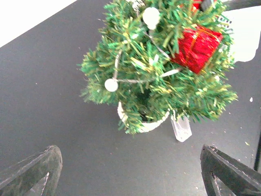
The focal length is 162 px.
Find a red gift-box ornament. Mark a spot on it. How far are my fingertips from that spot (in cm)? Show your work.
Where the fingertips would meet: pixel (131, 155), depth ≈ 9.6 cm
Red gift-box ornament: pixel (197, 47), depth ≈ 14.8 cm
Ahead = object depth − fingertip depth = 14.8 − 9.6 = 5.2 cm
Right of the fingertips ≈ 6.2 cm
Down from the fingertips ≈ -8.1 cm
Total distance = √(ahead² + right² + down²) = √(5.2² + 6.2² + (-8.1)²) = 11.4 cm
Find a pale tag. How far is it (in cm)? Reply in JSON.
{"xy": [180, 130], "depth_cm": 36.6}
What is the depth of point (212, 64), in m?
0.173
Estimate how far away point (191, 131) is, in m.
0.368
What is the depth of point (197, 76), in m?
0.161
